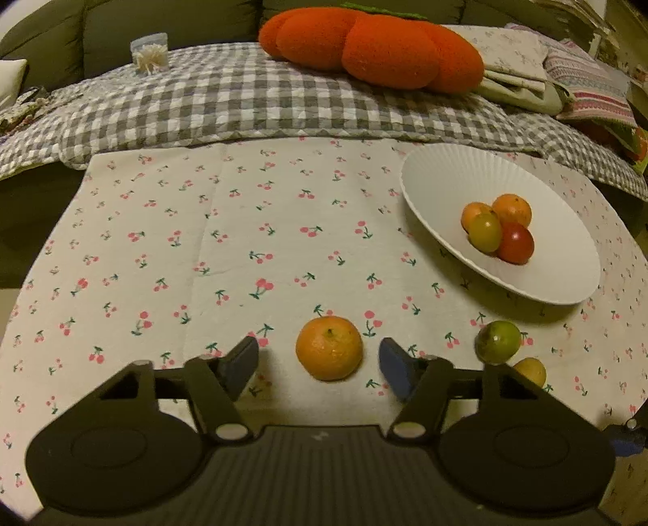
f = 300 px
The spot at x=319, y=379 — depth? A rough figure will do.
Estimated at 164 millimeters.

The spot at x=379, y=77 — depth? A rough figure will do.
Estimated at 317 millimeters.

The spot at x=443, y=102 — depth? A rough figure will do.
Estimated at 369 millimeters.

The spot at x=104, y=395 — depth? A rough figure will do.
Estimated at 65 millimeters.

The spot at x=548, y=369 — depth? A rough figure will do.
Estimated at 167 millimeters.

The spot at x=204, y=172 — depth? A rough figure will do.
Estimated at 290 millimeters.

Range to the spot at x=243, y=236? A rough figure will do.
232 millimeters.

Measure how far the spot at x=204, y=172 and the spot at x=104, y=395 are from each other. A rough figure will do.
Roughly 273 millimeters in a straight line.

